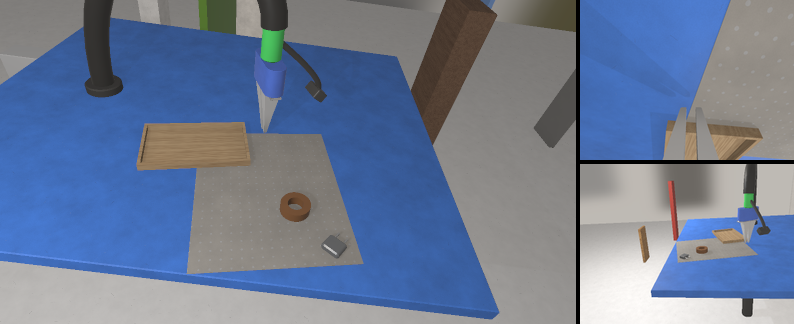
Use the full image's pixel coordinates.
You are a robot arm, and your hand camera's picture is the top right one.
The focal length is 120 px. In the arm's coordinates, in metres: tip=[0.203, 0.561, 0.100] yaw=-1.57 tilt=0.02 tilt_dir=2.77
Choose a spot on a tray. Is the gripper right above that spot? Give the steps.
Tray: at (722, 145)
Where the gripper would land: (691, 101)
Error right in the picture ≈ 0.057 m
Error up in the picture ≈ -0.119 m
Picture right, in the arm's axes = (cos(yaw), sin(yaw)) = (cos(-1.57), sin(-1.57)) = (0.001, -1.000)
Picture up, in the arm's axes = (-sin(yaw), cos(yaw)) = (1.000, 0.001)
Move = error right × picture right + error up × picture up = 0.057 × (0.001, -1.000) + (-0.119) × (1.000, 0.001) = (-0.119, -0.057) m
Goal = tip + move = (0.203, 0.561) + (-0.119, -0.057) = (0.084, 0.504) m
Distance to move = √((-0.119)² + (-0.057)²) = 0.132 m
Lined up (within 0.02 m)? 0.132 ≥ 0.02, so no
